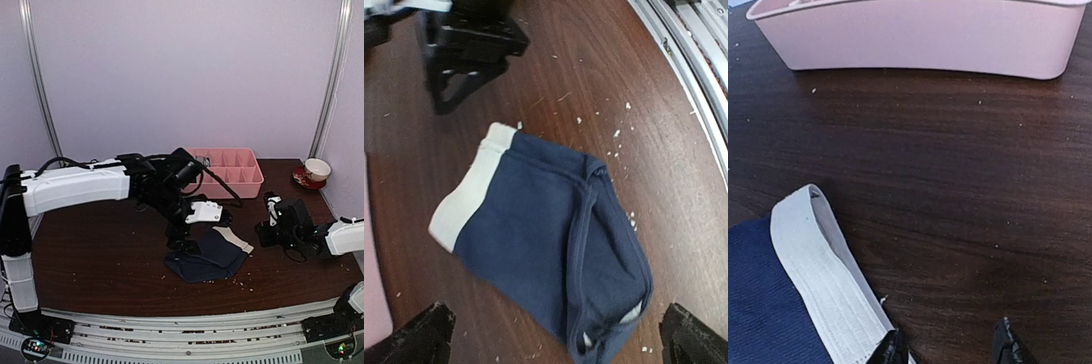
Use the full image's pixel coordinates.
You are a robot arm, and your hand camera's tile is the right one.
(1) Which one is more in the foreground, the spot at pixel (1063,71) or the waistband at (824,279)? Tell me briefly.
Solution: Looks like the waistband at (824,279).
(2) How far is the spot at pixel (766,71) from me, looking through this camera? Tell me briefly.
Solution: 31.5 cm, roughly.
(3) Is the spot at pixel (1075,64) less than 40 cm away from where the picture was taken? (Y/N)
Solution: Y
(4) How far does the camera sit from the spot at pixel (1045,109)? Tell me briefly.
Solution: Maybe 20.8 cm.
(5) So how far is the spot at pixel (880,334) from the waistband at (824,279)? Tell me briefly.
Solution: Close to 4.6 cm.
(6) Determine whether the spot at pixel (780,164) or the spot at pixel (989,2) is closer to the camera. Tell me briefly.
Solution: The closer one is the spot at pixel (989,2).
